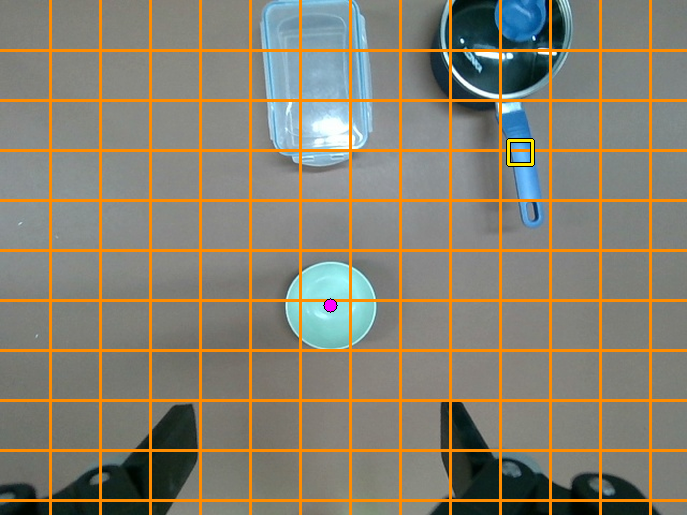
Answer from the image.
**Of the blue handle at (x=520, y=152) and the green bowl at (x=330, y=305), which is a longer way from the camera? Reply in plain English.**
the green bowl

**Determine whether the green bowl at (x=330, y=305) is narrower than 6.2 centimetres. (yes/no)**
No.

